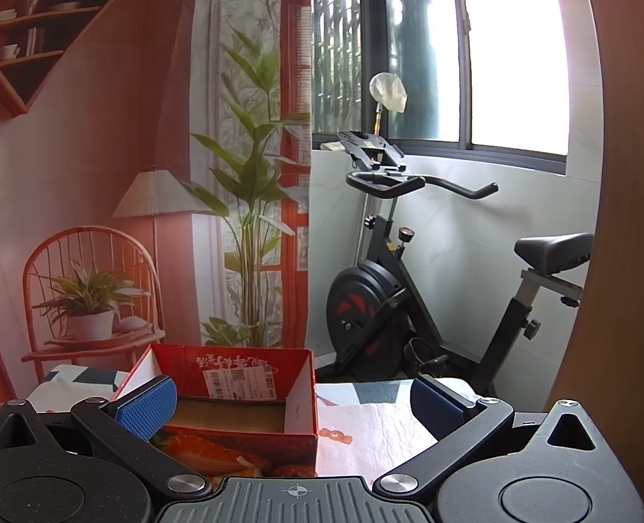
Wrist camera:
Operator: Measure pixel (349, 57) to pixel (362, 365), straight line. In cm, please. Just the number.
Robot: 161.0
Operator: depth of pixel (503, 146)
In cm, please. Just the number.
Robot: 130.9
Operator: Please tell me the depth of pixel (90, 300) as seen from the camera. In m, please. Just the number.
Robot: 0.898
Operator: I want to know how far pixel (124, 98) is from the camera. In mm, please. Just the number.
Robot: 823
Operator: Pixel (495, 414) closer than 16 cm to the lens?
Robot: Yes.
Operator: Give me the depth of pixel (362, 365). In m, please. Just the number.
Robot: 1.488
